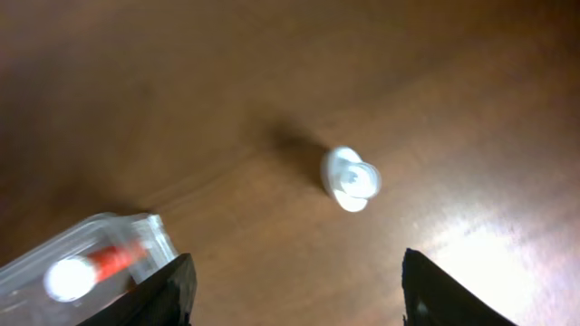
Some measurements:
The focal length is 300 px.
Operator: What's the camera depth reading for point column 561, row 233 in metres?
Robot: Somewhere near 0.356 m.
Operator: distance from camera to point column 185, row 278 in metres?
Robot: 0.087 m or so.
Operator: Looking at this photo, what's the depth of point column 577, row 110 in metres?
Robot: Somewhere near 0.357 m.
